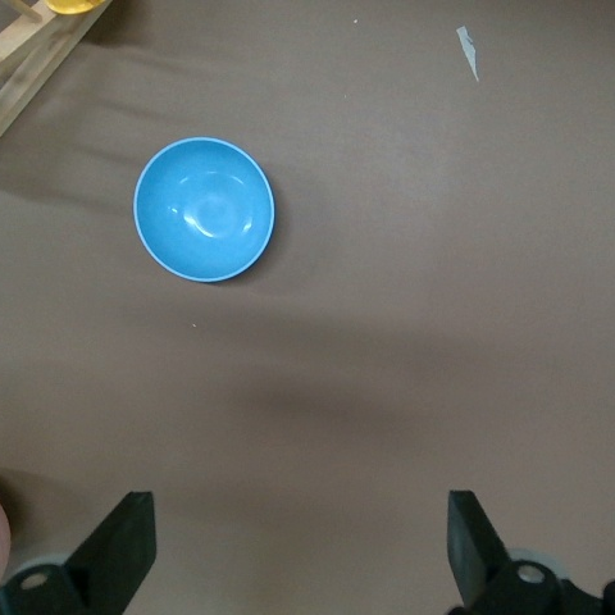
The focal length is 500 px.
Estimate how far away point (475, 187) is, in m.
0.507
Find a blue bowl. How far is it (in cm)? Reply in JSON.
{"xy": [204, 209], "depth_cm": 50.8}
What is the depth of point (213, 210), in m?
0.508
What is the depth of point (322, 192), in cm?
51.2
